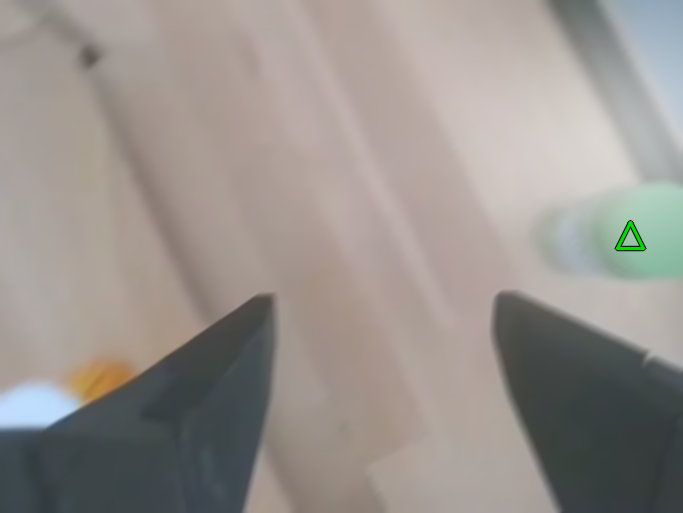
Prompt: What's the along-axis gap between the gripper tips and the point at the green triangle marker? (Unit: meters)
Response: Looking down the gripper's axis, the fingertips are behind the point at the green triangle marker by 0.119 meters.

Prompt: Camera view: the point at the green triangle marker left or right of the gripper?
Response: The point at the green triangle marker lies to the gripper's right.

